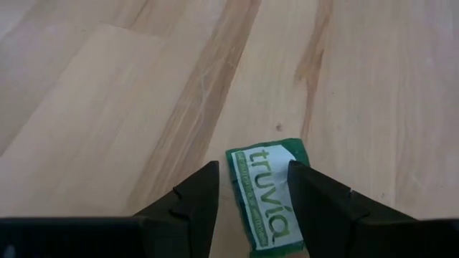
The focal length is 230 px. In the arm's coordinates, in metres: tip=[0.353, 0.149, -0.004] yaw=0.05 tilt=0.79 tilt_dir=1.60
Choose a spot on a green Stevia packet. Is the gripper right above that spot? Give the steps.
Green Stevia packet: pixel (257, 161)
Spot straight below the gripper: (252, 170)
Error right in the image ≈ 0.002 m
Error up in the image ≈ 0.004 m
Image right, in the arm's axes = (cos(yaw), sin(yaw)) = (cos(0.05), sin(0.05)) = (0.999, 0.050)
Image up, in the arm's axes = (-sin(yaw), cos(yaw)) = (-0.050, 0.999)
Move = error right × image right + error up × image up = 0.002 × (0.999, 0.050) + 0.004 × (-0.050, 0.999) = (0.002, 0.004) m
Goal = tip + move = (0.353, 0.149) + (0.002, 0.004) = (0.355, 0.153) m
Distance to move = √(0.002² + 0.004²) = 0.004 m
Lined up (within 0.02 m)? 0.004 < 0.02, so yes
